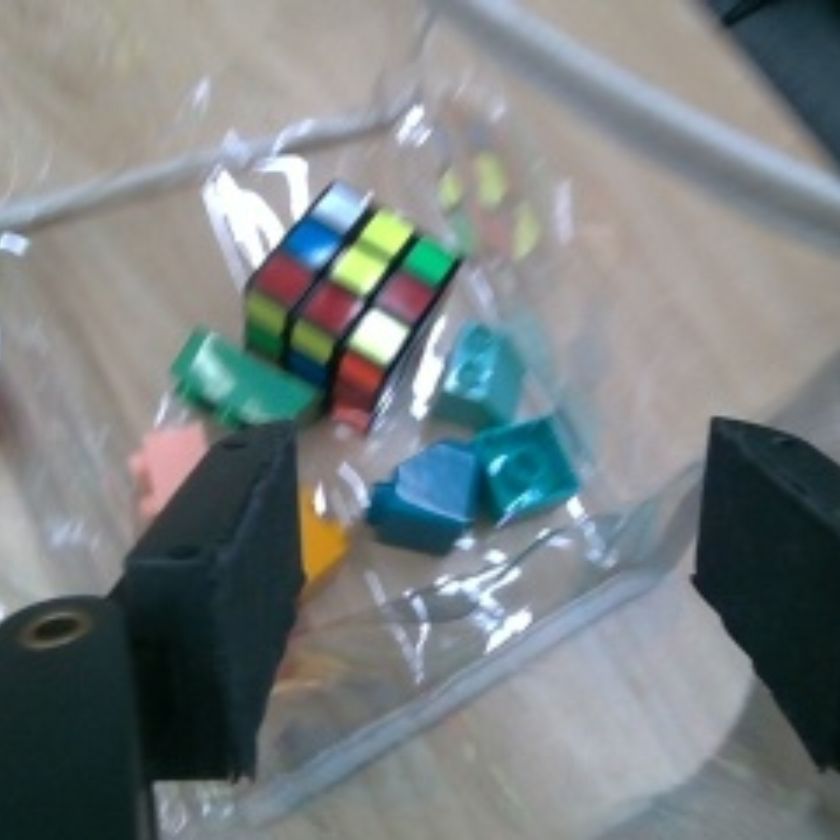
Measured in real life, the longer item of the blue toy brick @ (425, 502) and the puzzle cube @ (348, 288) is the puzzle cube.
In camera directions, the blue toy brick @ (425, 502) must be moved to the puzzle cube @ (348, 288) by 1.0 inches left, 2.8 inches up and 0.2 inches back.
